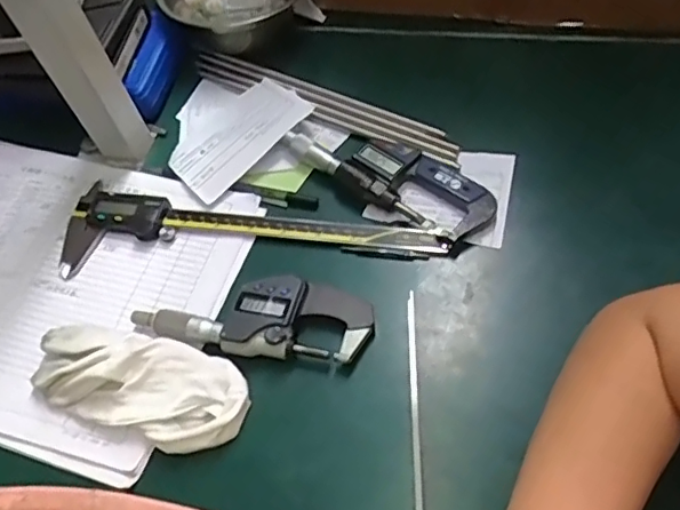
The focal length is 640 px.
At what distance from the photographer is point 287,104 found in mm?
497

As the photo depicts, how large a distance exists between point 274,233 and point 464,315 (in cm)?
14.6

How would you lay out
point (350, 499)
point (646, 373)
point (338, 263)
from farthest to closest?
1. point (338, 263)
2. point (350, 499)
3. point (646, 373)

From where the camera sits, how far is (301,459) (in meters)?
0.391

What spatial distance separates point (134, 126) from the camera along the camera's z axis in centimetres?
49.2

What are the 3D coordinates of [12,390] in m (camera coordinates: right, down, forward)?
(-0.215, 0.089, 0.425)

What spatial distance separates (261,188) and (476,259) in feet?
0.551

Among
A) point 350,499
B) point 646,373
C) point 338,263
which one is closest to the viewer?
point 646,373

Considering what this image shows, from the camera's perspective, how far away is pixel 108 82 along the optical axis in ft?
1.490

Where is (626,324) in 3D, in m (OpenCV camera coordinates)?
(0.148, 0.036, 0.325)

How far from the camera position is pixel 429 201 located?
0.458 m

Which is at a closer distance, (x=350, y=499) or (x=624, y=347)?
(x=624, y=347)

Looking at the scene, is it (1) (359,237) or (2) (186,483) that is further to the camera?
(1) (359,237)

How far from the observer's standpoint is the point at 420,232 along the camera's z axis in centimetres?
44.4

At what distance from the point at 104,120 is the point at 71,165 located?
6.9 centimetres

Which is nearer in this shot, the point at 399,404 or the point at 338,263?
the point at 399,404

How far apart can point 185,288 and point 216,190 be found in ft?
0.259

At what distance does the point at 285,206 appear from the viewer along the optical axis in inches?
18.63

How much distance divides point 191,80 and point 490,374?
1.128 ft

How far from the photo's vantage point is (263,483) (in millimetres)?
384

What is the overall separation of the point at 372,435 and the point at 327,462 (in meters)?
0.032

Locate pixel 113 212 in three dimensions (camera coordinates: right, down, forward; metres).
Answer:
(-0.166, -0.032, 0.474)

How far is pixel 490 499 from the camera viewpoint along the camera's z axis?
35.9 cm
